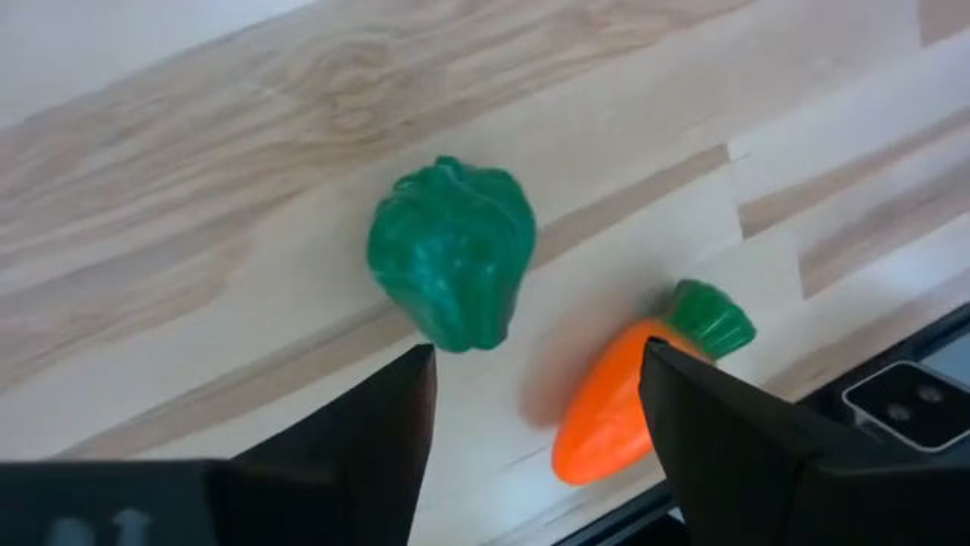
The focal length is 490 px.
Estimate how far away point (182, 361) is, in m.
0.157
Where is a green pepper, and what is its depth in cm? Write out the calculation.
Position in the image: (450, 252)
Edge pixels: (421, 333), (475, 167)
Apparent size = √((475 - 421)² + (333 - 167)²) = 175 px
Real size ≈ 5.0 cm
Distance from the camera = focal length × real size / apparent size = 490 × 5.0 / 175 = 14.0 cm
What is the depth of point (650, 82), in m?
0.175
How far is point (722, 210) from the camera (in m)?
0.200
